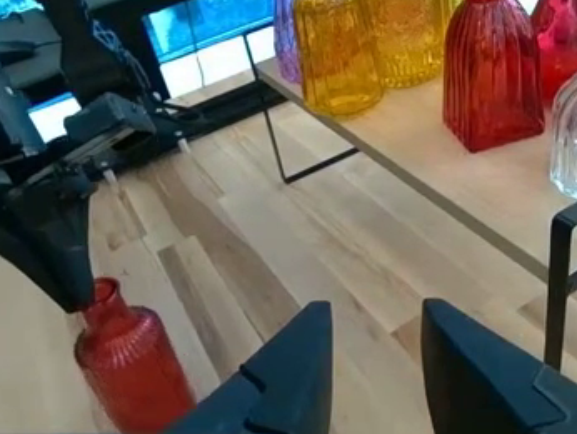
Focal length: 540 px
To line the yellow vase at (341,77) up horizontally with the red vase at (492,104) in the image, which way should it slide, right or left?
right
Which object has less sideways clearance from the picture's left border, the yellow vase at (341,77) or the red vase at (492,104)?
the yellow vase
